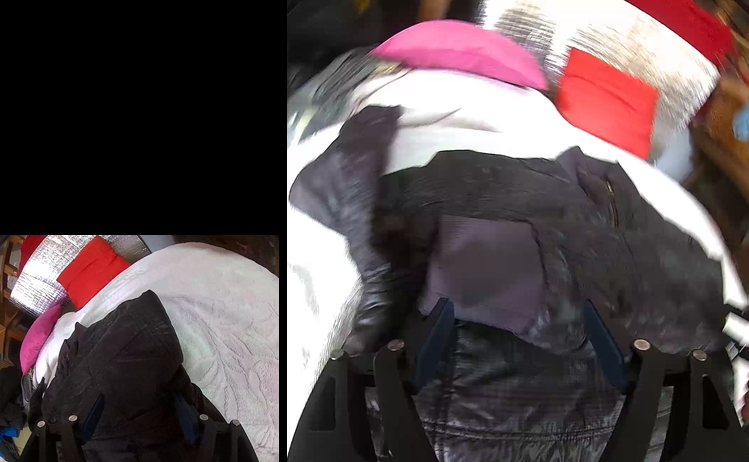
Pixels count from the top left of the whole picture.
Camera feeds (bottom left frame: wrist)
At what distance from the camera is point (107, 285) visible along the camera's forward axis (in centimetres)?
43.9

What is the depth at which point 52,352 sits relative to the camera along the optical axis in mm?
441

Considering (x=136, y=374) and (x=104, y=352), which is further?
(x=104, y=352)

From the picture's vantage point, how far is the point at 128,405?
0.351 feet

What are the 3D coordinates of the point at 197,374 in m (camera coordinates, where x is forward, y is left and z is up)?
(0.117, -0.063, -0.027)

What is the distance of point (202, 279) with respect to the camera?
168 millimetres

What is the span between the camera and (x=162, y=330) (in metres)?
0.12

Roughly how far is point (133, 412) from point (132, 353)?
0.06 metres

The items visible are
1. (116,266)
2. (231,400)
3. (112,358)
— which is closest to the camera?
(231,400)

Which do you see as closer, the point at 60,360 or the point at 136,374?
the point at 136,374

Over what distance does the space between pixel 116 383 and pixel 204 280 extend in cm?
22.0

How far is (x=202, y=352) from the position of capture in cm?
12.2

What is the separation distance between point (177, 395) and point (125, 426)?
0.195 ft

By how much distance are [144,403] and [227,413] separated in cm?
8.7

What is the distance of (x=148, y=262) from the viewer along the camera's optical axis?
1.105ft

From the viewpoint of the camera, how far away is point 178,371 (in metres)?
0.10

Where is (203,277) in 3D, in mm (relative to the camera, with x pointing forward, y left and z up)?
(171, -118, 136)
